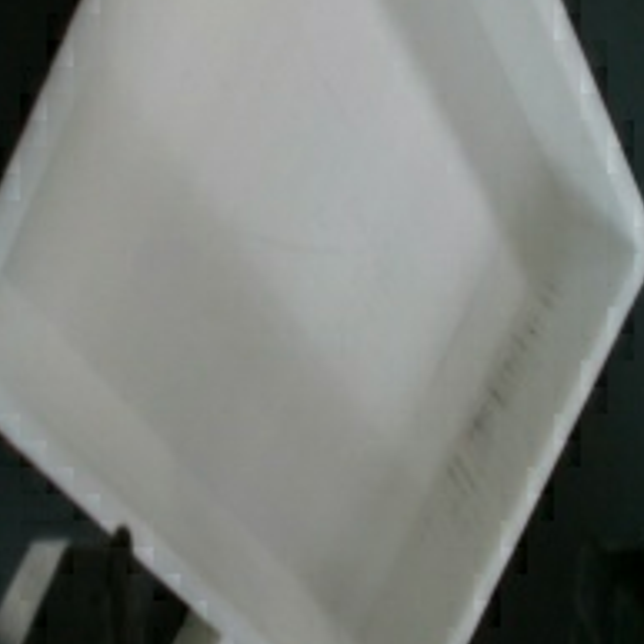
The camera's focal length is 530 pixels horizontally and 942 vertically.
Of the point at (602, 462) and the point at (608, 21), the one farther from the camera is the point at (602, 462).
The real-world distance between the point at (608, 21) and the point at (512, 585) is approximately 17.8 cm.
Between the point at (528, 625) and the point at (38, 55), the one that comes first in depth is the point at (38, 55).
